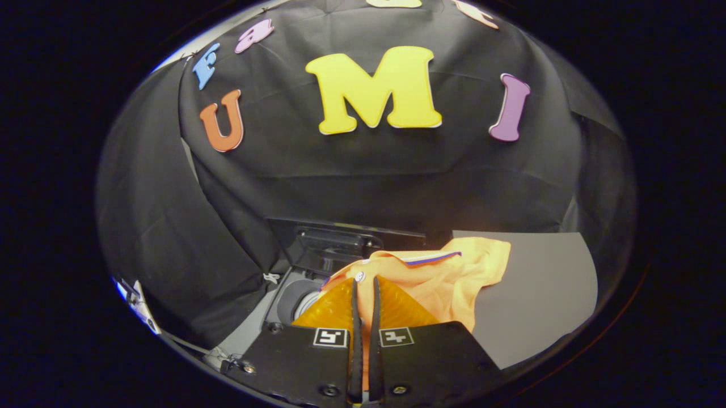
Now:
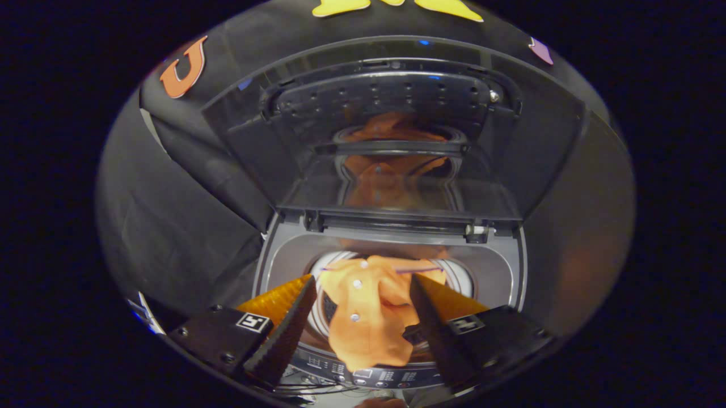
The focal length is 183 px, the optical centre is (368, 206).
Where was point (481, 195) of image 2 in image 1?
hidden
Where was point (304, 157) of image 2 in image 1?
[309, 251]
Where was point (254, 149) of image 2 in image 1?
[288, 242]
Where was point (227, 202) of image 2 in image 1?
[243, 244]
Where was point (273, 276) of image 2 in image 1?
[283, 296]
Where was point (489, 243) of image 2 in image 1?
hidden
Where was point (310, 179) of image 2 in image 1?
[310, 258]
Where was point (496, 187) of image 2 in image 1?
hidden
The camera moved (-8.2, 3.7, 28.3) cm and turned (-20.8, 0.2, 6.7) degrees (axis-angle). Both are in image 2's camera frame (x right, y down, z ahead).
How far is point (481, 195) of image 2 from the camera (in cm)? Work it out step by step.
Match in image 1: hidden, so can't triangulate
Depth ≈ 16.3 cm
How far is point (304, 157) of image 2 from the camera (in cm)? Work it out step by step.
Match in image 1: (309, 251)
Lens distortion: too large to triangulate
Depth ≈ 15.5 cm
